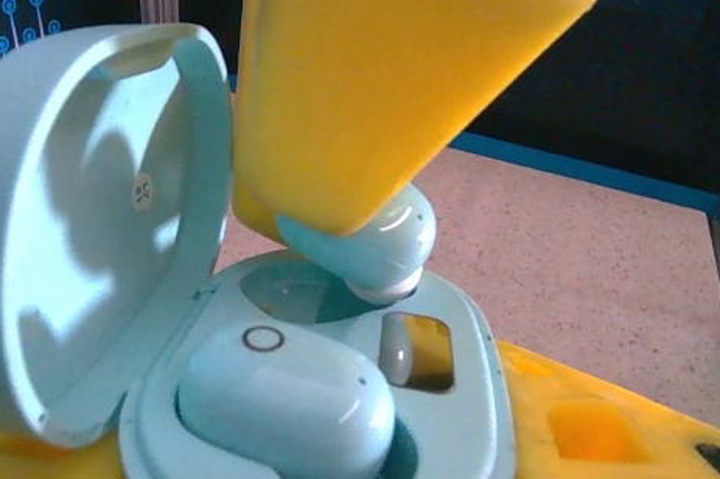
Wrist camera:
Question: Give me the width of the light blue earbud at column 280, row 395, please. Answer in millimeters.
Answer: 13 mm

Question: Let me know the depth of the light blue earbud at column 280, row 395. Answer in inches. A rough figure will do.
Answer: 2 in

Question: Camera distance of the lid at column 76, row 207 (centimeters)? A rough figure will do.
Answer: 7 cm

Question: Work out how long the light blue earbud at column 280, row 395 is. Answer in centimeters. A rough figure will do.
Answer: 2 cm

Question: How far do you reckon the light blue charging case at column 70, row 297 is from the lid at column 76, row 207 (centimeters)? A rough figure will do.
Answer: 1 cm

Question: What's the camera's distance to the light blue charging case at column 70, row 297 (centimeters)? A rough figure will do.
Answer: 7 cm

